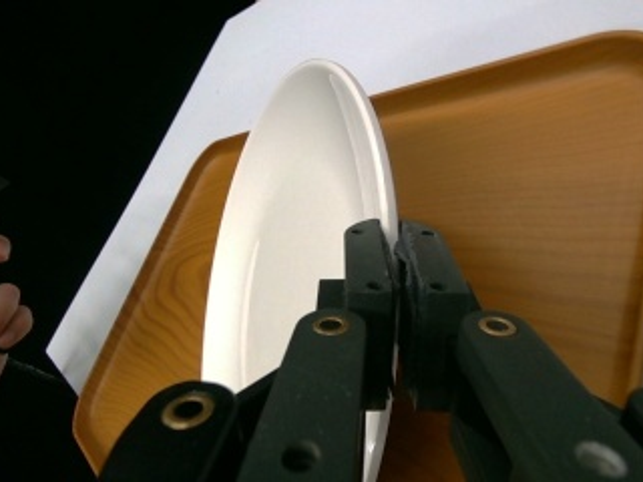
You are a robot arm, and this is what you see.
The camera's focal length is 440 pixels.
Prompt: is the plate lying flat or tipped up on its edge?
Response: It's tipped up on its edge, held between the gripper jaws.

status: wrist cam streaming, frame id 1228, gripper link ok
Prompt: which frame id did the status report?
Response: frame id 1228

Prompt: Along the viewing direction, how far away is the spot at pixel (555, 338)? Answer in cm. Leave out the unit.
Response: 13.3

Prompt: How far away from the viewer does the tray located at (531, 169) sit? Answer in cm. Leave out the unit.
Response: 16.6

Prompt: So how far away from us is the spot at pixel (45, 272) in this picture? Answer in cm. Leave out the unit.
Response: 101.2

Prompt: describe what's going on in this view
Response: A dark gripper is pinching a white plate by its rim over a brown wood-grain tray. The tray sits on a white surface, with a dark area beyond it. Part of someone's hand shows at the left edge.

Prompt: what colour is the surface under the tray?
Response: The surface under the tray is white.

